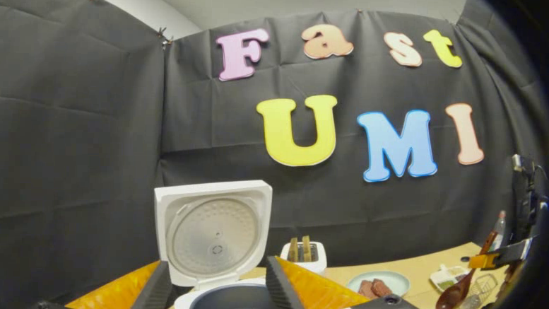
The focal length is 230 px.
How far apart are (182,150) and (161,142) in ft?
0.53

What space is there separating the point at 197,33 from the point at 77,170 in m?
1.16

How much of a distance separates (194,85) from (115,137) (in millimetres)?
528

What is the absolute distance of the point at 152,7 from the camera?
74.46 inches

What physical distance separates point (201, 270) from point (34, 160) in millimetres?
644

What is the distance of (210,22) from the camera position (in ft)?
8.88

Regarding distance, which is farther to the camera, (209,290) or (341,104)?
(341,104)

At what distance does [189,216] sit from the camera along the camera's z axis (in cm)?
38.9

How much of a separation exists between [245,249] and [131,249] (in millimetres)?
635

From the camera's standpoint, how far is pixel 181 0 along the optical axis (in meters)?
2.17

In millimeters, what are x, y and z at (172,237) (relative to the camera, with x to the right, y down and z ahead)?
(-185, 180, 368)

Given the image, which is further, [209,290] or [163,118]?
[163,118]

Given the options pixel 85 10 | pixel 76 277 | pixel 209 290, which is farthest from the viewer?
pixel 85 10

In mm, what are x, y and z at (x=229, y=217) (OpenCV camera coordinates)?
(-89, 148, 443)

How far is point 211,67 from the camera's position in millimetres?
1099

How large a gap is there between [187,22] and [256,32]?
2.31 metres

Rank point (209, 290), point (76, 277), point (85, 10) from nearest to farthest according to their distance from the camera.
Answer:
point (209, 290) < point (76, 277) < point (85, 10)

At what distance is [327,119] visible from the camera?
91.0 cm

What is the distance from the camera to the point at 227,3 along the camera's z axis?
232.9 cm

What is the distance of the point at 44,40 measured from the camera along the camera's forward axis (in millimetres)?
392

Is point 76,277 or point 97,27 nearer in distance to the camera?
point 76,277

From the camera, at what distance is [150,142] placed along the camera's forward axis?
39.02 inches

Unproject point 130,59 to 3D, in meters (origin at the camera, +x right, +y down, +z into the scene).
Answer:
(-0.698, -0.584, 0.891)
